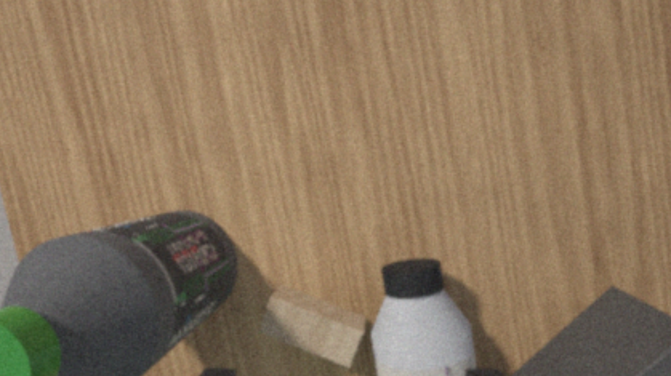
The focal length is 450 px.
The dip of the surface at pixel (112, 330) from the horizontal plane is 54 degrees.
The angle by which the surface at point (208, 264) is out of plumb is 0 degrees.
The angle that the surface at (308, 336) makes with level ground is 0 degrees.
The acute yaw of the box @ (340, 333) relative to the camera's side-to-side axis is 20 degrees.
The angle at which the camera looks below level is 84 degrees.
